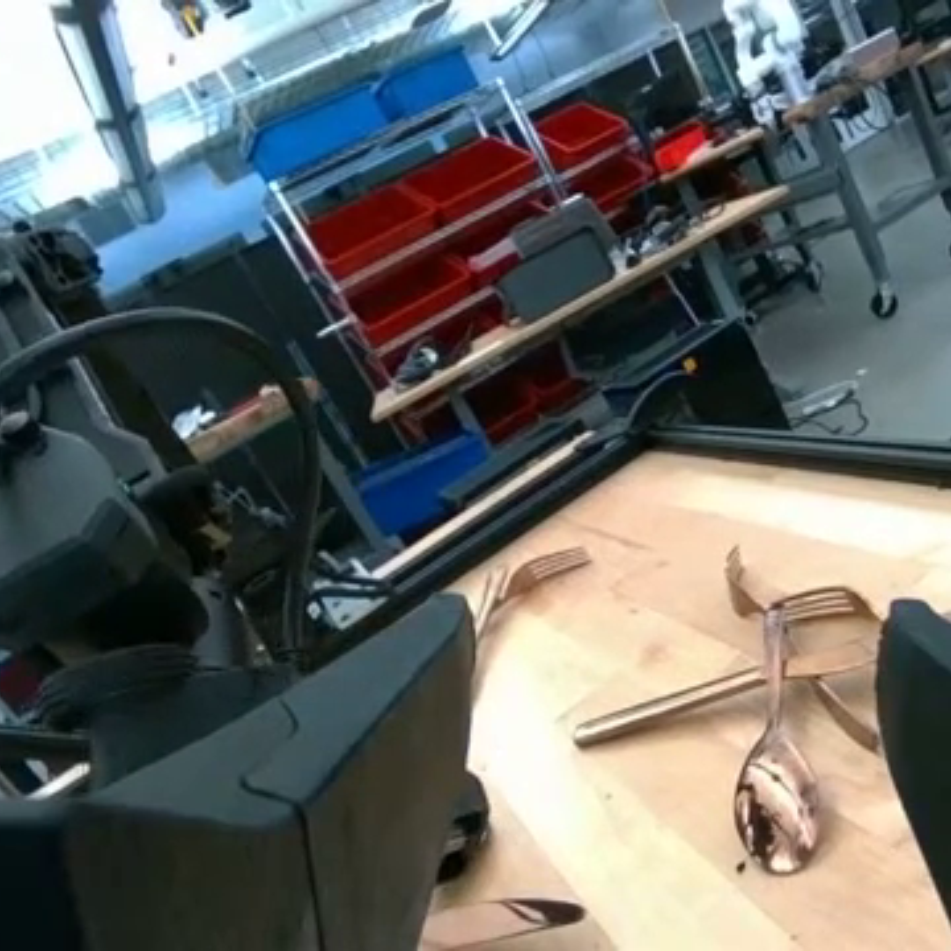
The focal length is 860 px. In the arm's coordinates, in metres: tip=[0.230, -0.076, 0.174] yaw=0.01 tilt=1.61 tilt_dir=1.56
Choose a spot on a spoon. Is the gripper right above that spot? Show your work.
Spoon: pixel (777, 701)
Spot straight below the gripper: below the image
Offset right in the image: about -0.018 m
Offset up in the image: about 0.237 m
Image right, in the arm's axes = (cos(yaw), sin(yaw)) = (cos(0.01), sin(0.01)) = (1.000, 0.010)
Image up, in the arm's axes = (-sin(yaw), cos(yaw)) = (-0.010, 1.000)
Move = offset right * image right + offset up * image up = -0.018 * (1.000, 0.010) + 0.237 * (-0.010, 1.000) = (-0.020, 0.237) m
New position = tip + move = (0.230, -0.076) + (-0.020, 0.237) = (0.210, 0.161) m
Length of the move = sqrt((-0.020)^2 + 0.237^2) = 0.238 m
Lined up (within 0.02 m)? 0.238 >= 0.02, so no
